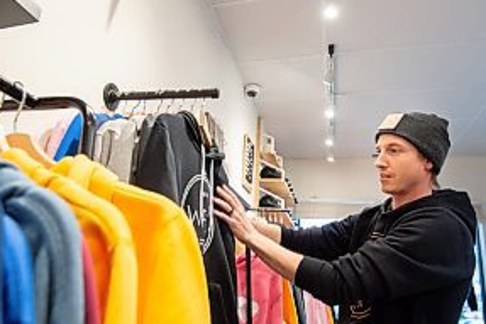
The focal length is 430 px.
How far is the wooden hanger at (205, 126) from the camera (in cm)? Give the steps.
Edge pixels: (198, 105), (213, 147)
Actual size ≈ 11.2 cm
Size in the image = sqrt((213 - 198)^2 + (147 - 105)^2) = 45 px
Depth = focal length * actual size / size in the image = 430 * 11.2 / 45 = 107.0 cm
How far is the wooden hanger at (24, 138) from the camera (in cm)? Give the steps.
Edge pixels: (15, 82), (48, 168)
Actual size ≈ 14.3 cm
Size in the image = sqrt((48 - 15)^2 + (168 - 82)^2) = 92 px
Depth = focal length * actual size / size in the image = 430 * 14.3 / 92 = 66.8 cm
